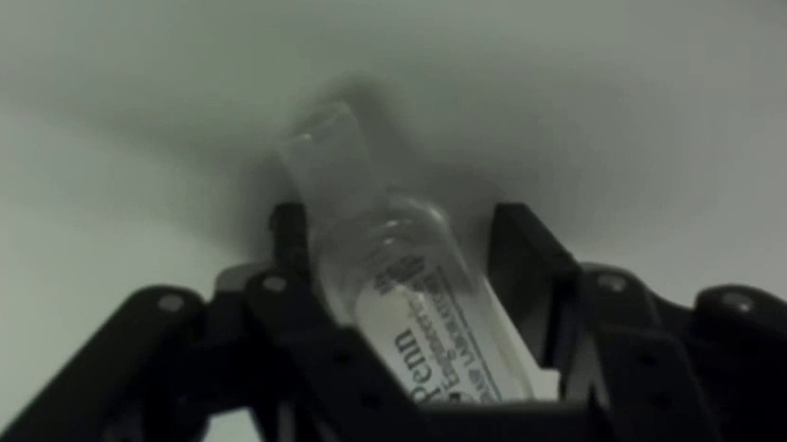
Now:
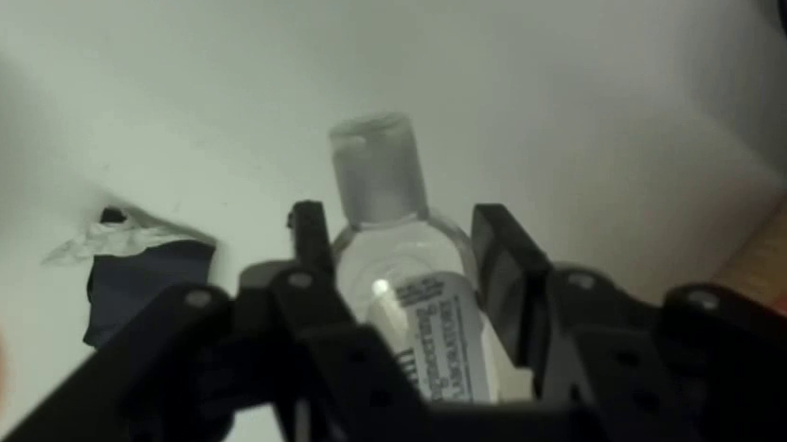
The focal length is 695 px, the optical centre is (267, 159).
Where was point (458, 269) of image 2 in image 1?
moved
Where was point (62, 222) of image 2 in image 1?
out of view
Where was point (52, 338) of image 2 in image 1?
out of view
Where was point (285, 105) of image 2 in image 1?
out of view
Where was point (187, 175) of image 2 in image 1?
out of view
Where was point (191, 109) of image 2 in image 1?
out of view
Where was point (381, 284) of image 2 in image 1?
moved
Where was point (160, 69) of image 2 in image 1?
out of view
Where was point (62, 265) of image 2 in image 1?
out of view
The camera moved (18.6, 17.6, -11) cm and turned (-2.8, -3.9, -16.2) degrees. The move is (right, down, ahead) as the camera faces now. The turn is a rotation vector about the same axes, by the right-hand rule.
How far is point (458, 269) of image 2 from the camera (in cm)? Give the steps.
Match in image 1: it moved, so can't triangulate
Depth by eye ≈ 16.1 cm
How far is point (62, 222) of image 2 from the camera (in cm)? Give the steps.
Match in image 1: out of view, so can't triangulate
Depth by eye ≈ 30.5 cm
